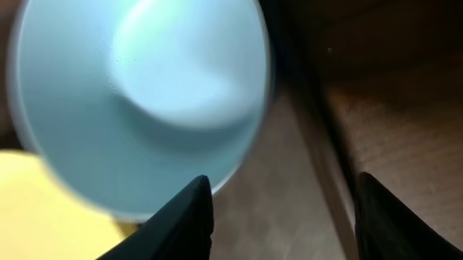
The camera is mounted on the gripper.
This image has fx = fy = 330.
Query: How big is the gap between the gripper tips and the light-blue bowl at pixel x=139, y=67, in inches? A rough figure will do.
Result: 5 in
